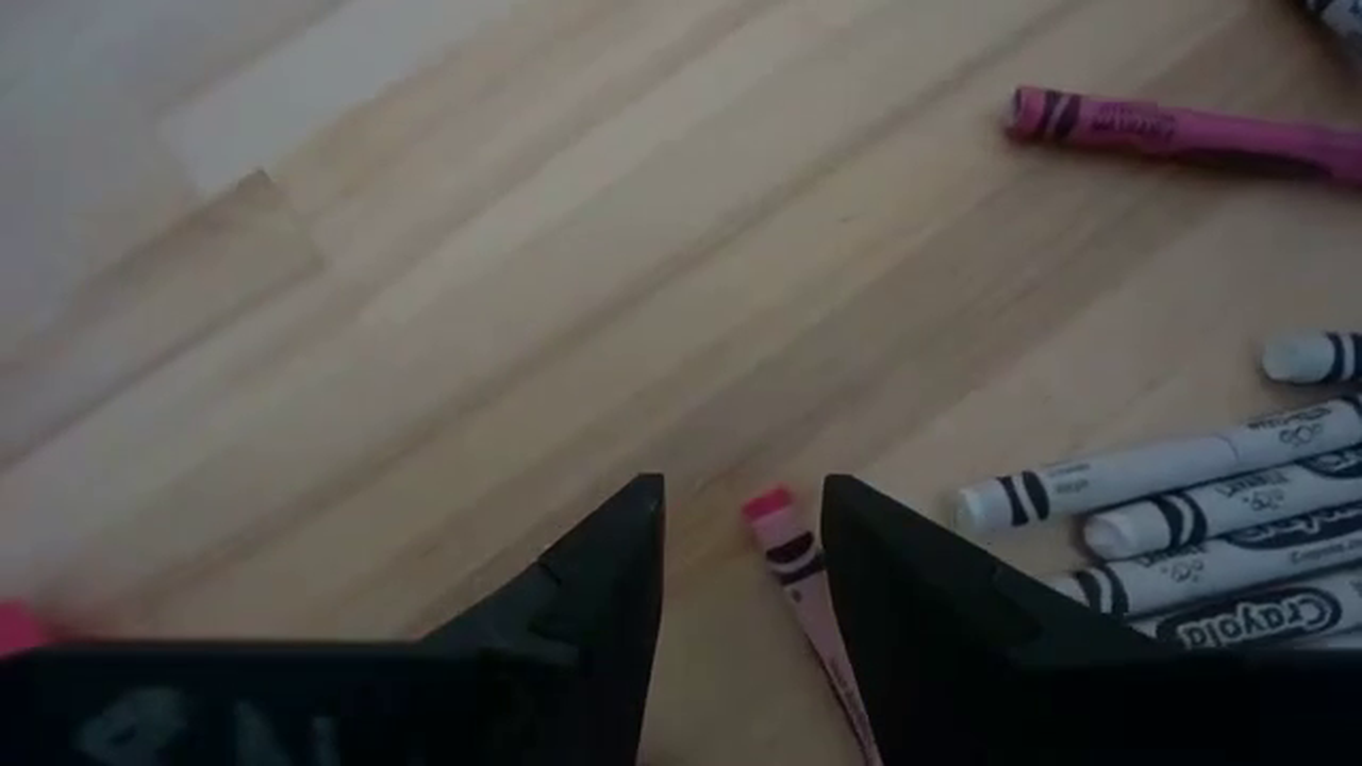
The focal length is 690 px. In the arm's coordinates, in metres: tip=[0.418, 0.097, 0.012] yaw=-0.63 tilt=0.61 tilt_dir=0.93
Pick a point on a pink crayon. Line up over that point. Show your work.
Pink crayon: at (792, 579)
Going straight down, the gripper lands at: (743, 514)
Offset right in the picture: about 0.008 m
Offset up in the picture: about -0.010 m
Picture right, in the arm's axes = (cos(yaw), sin(yaw)) = (cos(-0.63), sin(-0.63)) = (0.808, -0.589)
Picture up, in the arm's axes = (-sin(yaw), cos(yaw)) = (0.589, 0.808)
Move = offset right * picture right + offset up * picture up = 0.008 * (0.808, -0.589) + (-0.010) * (0.589, 0.808) = (0.001, -0.013) m
Target = tip + move = (0.418, 0.097) + (0.001, -0.013) = (0.419, 0.084) m
Length of the move = sqrt(0.001^2 + (-0.013)^2) = 0.013 m
Already lined up (within 0.02 m)? 0.013 < 0.02, so yes
